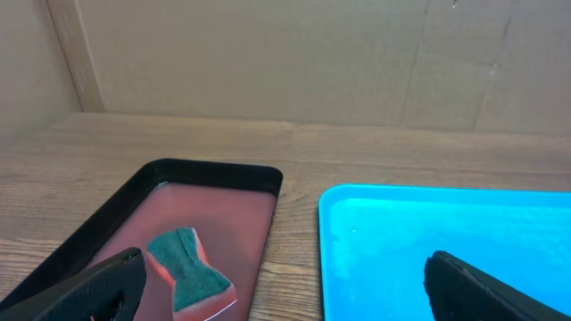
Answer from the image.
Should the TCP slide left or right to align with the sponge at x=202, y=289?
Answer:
left
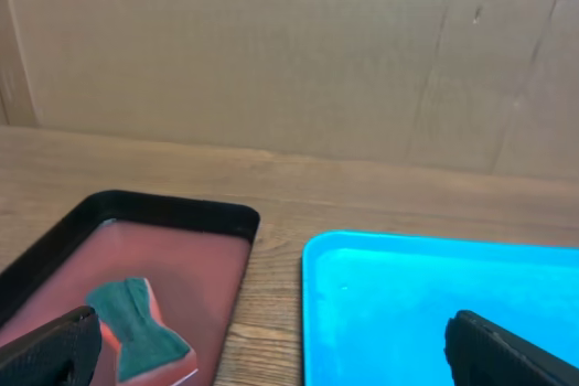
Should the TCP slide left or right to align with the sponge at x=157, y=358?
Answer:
left
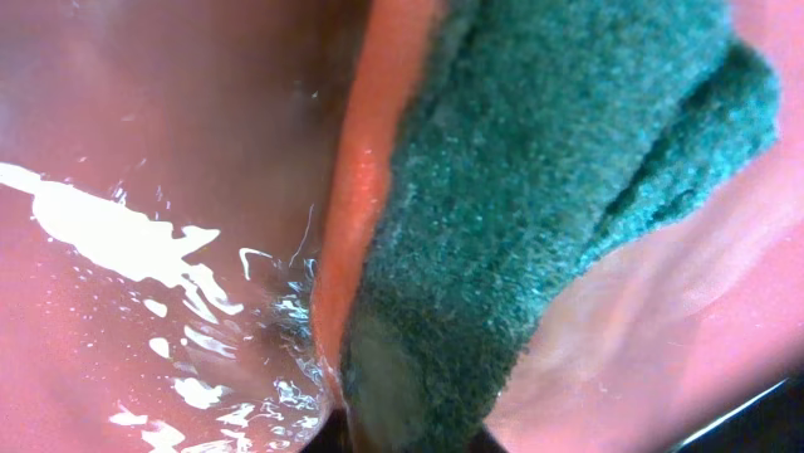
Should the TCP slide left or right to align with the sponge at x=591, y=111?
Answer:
right
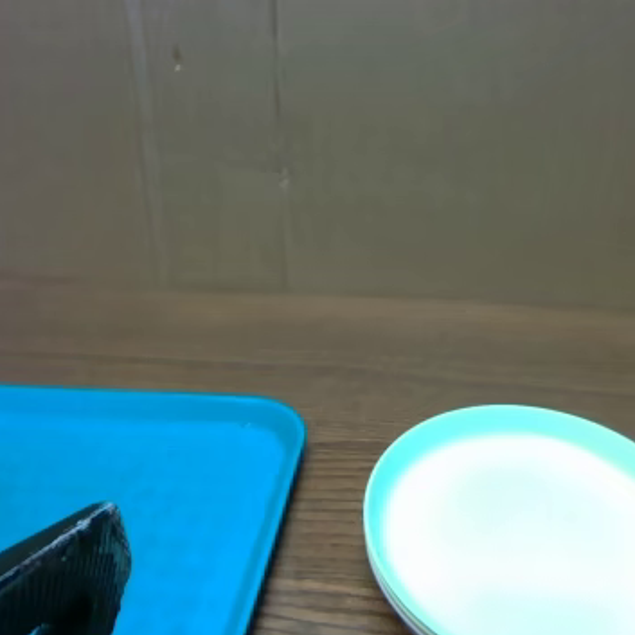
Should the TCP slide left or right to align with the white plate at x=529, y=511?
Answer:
right
